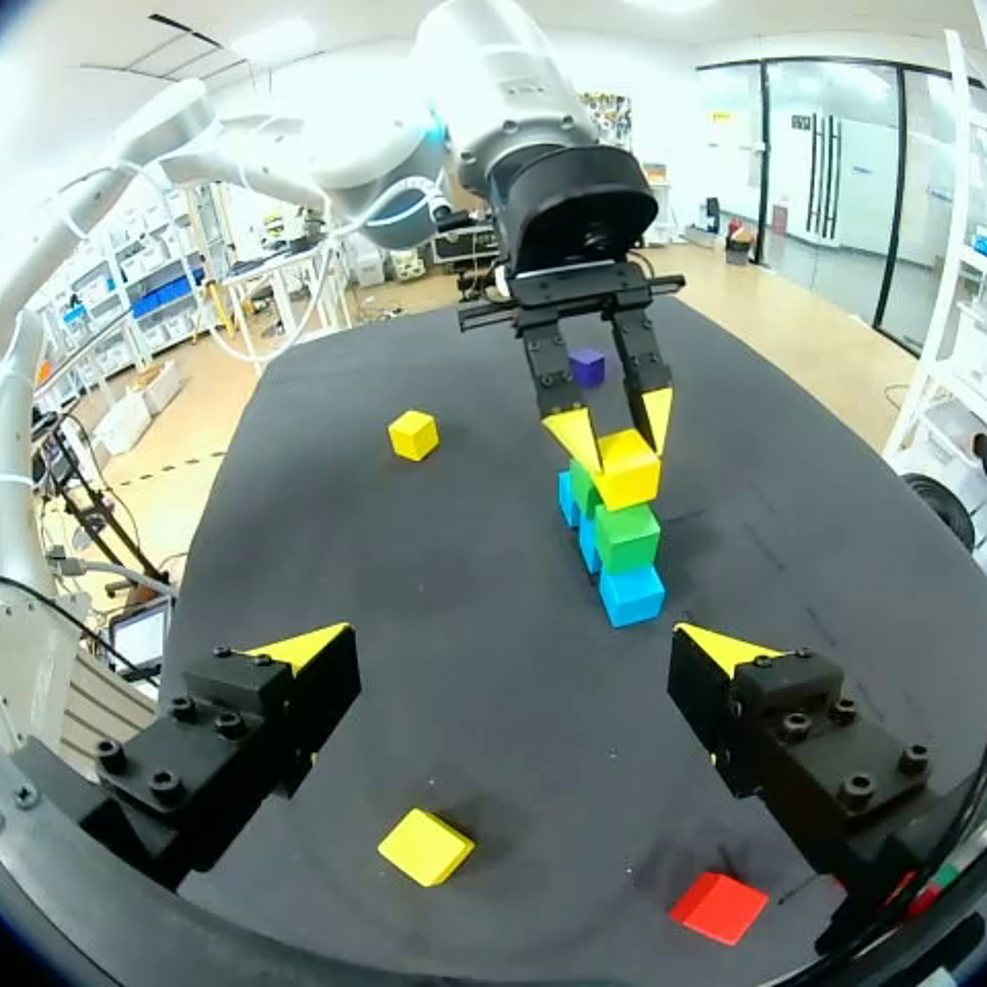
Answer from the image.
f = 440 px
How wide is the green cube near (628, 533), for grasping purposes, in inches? 1.3 inches
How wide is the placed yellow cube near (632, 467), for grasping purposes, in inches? 1.4 inches
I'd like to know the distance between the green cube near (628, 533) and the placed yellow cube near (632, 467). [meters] 0.036 meters
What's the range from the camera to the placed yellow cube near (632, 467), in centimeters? 22.5 centimeters
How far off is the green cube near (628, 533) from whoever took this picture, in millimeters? 230 millimeters
